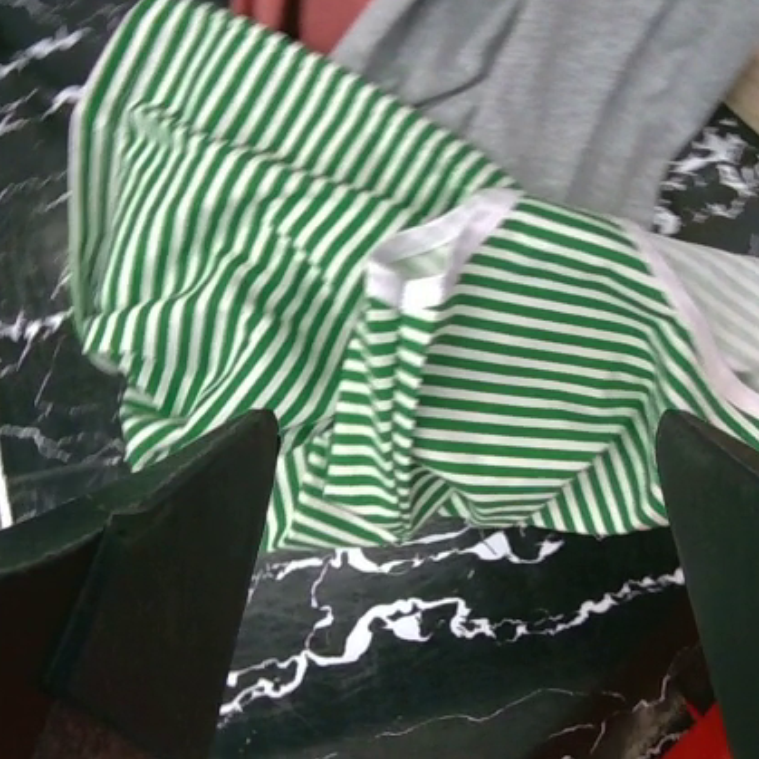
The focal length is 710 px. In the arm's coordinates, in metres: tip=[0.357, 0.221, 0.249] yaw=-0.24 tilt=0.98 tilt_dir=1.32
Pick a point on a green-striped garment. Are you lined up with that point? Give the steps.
Green-striped garment: at (468, 346)
Going straight down, the gripper lands at: (465, 422)
Gap right in the picture: about 0.002 m
Gap up in the picture: about 0.033 m
Picture right, in the arm's axes = (cos(yaw), sin(yaw)) = (cos(-0.24), sin(-0.24)) = (0.971, -0.238)
Picture up, in the arm's axes = (-sin(yaw), cos(yaw)) = (0.238, 0.971)
Move = gap right * picture right + gap up * picture up = 0.002 * (0.971, -0.238) + 0.033 * (0.238, 0.971) = (0.010, 0.032) m
Goal = tip + move = (0.357, 0.221) + (0.010, 0.032) = (0.367, 0.253) m
Distance to move = sqrt(0.010^2 + 0.032^2) = 0.034 m
Lined up (within 0.02 m)? 0.034 >= 0.02, so no
